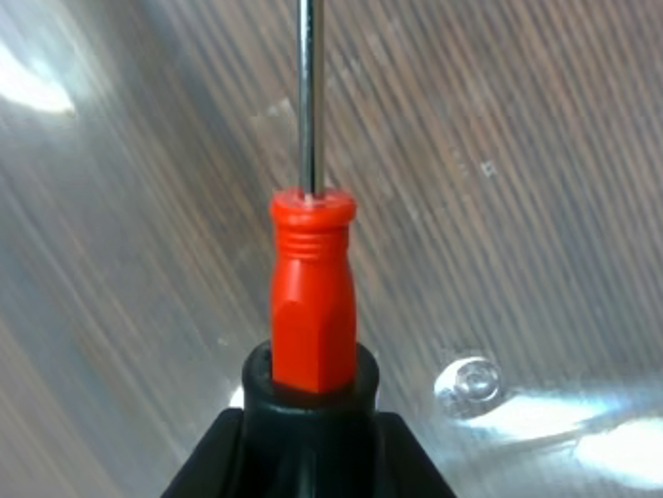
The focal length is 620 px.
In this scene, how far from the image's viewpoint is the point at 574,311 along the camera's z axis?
0.136 meters

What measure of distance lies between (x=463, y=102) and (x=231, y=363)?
0.269ft

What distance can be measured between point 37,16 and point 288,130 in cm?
5.8

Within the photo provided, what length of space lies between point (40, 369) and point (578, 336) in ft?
0.431

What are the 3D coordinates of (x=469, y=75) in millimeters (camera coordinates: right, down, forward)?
(27, -34, 120)

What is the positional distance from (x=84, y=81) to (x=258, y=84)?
38 mm

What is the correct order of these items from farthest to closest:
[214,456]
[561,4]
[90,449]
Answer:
1. [90,449]
2. [561,4]
3. [214,456]

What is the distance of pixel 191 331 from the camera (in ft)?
0.492

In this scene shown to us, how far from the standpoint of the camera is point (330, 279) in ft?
0.253

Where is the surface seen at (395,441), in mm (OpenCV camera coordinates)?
(8, 25, 81)

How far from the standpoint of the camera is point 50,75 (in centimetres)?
13.0

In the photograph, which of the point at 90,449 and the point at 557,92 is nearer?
the point at 557,92

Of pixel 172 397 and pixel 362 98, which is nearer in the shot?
pixel 362 98

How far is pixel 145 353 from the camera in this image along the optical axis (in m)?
0.154

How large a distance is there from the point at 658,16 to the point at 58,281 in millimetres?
141

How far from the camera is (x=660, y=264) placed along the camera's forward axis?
0.130 meters

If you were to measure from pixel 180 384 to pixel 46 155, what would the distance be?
6.4cm

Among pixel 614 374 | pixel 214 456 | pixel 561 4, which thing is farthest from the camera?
pixel 614 374

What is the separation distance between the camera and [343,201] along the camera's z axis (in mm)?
79

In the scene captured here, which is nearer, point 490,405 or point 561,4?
point 561,4

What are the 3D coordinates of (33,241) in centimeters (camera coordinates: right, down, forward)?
(-7.1, -0.2, 14.5)

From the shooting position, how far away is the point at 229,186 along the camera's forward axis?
13.5 centimetres

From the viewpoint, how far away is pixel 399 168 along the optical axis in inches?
5.06
